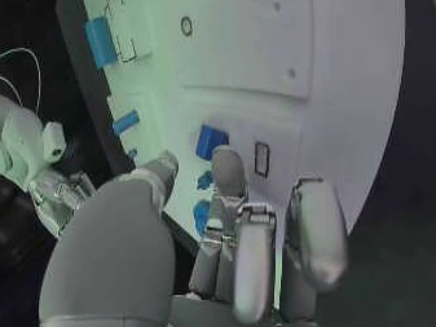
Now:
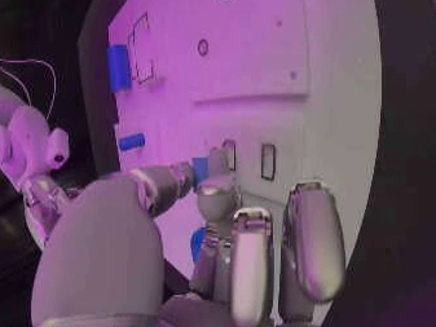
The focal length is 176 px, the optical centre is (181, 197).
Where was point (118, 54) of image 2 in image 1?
[98, 30]
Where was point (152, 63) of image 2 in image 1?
[133, 44]
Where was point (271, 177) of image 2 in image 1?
[265, 177]
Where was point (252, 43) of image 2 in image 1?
[244, 27]
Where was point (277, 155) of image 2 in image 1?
[271, 155]
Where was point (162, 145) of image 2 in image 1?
[157, 122]
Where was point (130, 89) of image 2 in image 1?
[116, 63]
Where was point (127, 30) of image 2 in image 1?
[103, 2]
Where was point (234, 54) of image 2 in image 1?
[224, 39]
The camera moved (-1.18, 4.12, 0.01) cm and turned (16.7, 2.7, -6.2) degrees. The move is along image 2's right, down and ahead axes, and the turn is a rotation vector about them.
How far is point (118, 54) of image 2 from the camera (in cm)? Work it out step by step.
In image 1: (98, 30)
Lens distortion: too large to triangulate
Depth ≈ 23.4 cm
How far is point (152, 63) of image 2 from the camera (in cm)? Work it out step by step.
In image 1: (133, 44)
Lens distortion: too large to triangulate
Depth ≈ 18.0 cm
